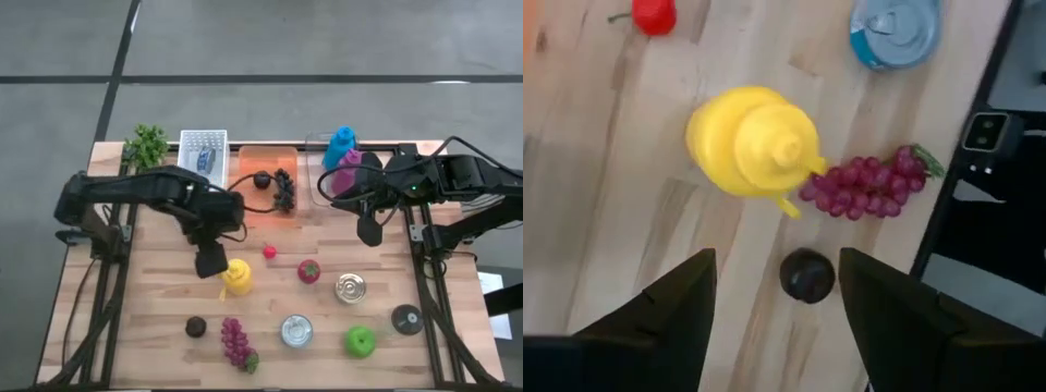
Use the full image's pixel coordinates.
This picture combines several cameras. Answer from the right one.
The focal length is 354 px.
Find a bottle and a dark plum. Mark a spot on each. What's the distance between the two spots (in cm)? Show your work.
Bottle: at (751, 142), depth ≈ 17.7 cm
Dark plum: at (809, 275), depth ≈ 35.3 cm
Gap across the image ≈ 12.0 cm
Depth gap = 35.3 - 17.7 = 17.6 cm
Total distance = √(gap across the image² + depth gap²) = √(12.0² + 17.6²) = 21.3 cm
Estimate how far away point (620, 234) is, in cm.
34.7
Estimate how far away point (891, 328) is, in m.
0.076
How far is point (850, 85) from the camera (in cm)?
37.2
